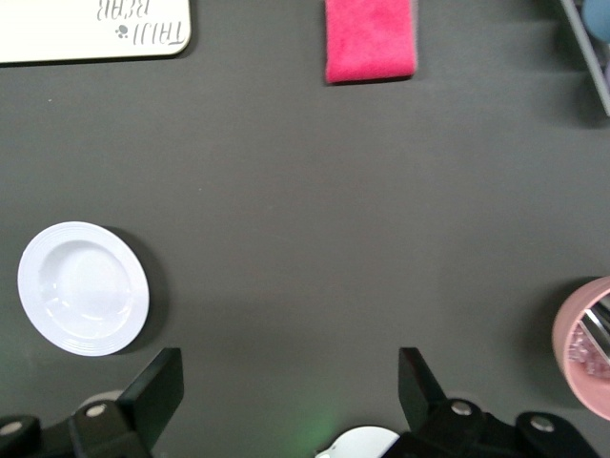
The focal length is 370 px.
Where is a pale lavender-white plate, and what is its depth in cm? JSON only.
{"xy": [83, 288], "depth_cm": 60.4}
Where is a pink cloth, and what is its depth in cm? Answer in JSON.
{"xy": [372, 38], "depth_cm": 48.3}
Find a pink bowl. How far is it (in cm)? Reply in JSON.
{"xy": [586, 348], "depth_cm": 49.3}
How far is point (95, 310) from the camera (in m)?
0.606
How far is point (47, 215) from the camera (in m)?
0.602
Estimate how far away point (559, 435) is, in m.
0.091
